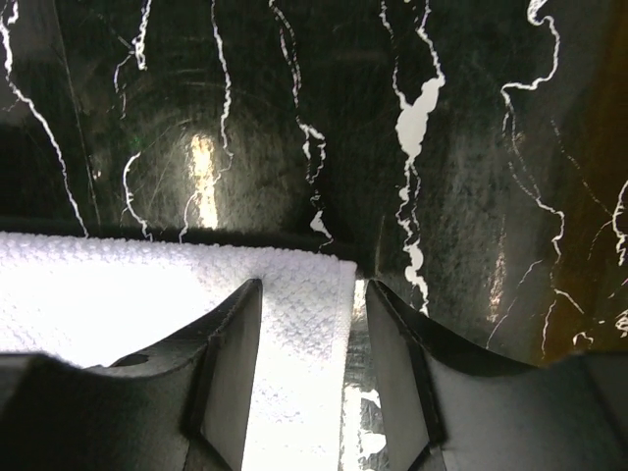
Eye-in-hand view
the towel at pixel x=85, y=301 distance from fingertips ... 101 millimeters
